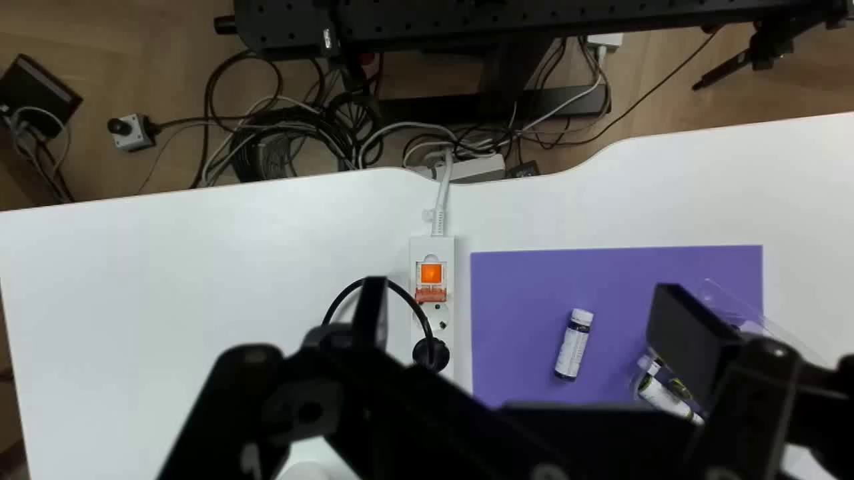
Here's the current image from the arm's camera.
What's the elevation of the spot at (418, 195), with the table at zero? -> It's 0.0 cm up.
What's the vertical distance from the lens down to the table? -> The camera is at 55.5 cm.
